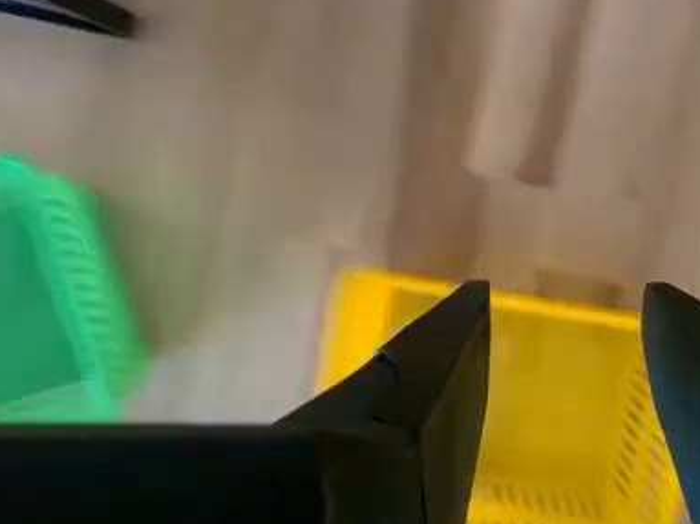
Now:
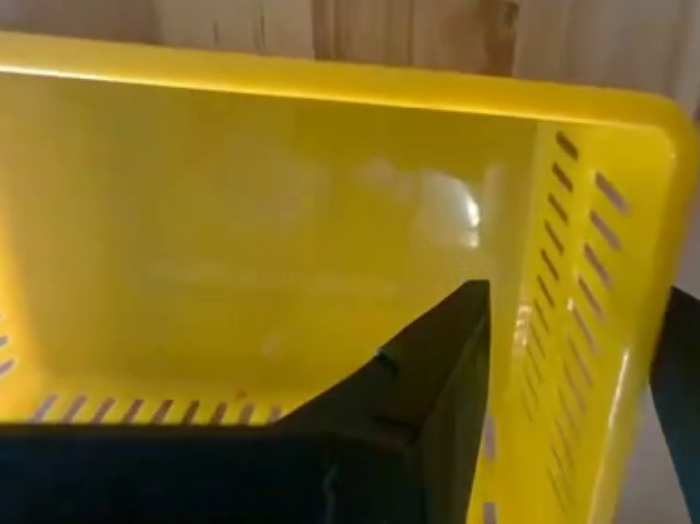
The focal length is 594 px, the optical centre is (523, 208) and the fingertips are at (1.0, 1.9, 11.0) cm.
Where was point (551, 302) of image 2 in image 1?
[633, 452]
